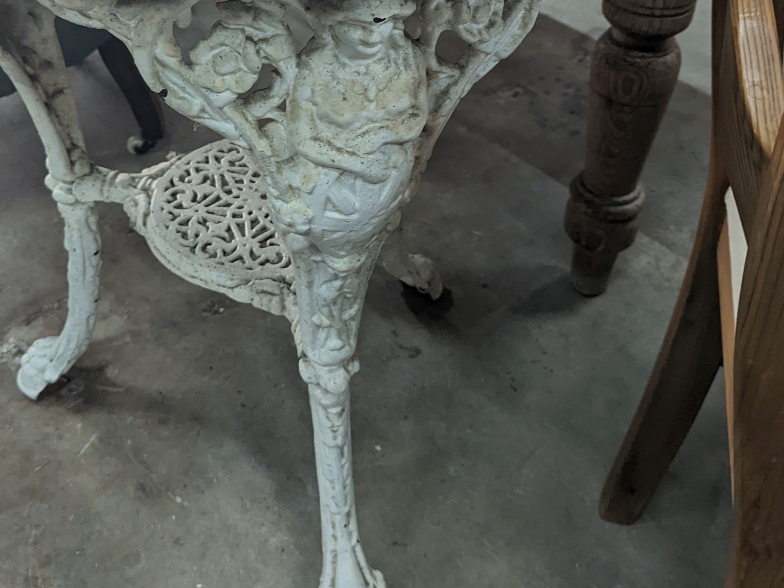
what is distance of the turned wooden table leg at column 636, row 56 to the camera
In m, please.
About 1.238 metres.
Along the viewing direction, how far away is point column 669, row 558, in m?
About 1.176 metres.
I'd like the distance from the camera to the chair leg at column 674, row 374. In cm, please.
About 108.4 centimetres.
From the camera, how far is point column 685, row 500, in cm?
About 123.4 centimetres.
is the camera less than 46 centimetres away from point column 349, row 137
No.
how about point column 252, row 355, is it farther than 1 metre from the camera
Yes.
